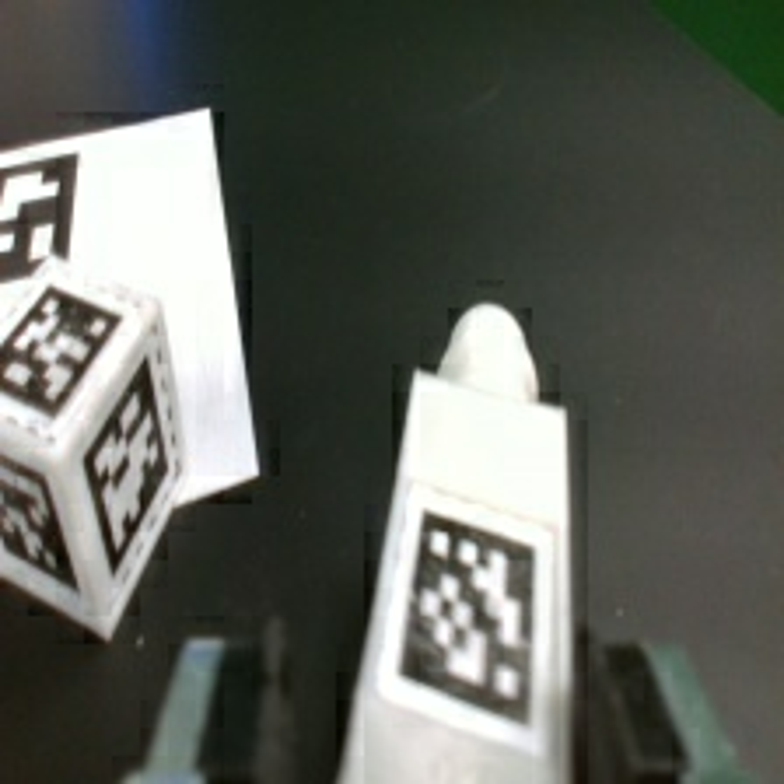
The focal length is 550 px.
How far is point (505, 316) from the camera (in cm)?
13.3
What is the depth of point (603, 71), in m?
0.266
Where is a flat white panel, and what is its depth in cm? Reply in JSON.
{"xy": [159, 211], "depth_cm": 19.9}
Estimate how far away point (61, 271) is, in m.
0.128
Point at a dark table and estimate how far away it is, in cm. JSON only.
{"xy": [666, 211], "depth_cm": 20.8}
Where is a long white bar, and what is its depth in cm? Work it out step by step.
Location: (477, 526)
Endpoints: (383, 563), (568, 563)
Span in pixels = 568 - 383 = 185 px
Physical span ≈ 3.1 cm
Distance from the camera = focal length * physical span / span in pixels = 550 * 3.1 / 185 = 9.2 cm
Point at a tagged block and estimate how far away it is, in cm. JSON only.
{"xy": [89, 439], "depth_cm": 10.8}
